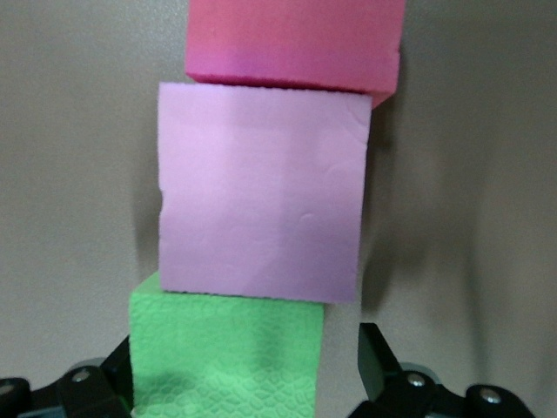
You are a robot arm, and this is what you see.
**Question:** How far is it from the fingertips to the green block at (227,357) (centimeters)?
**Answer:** It's 6.1 cm.

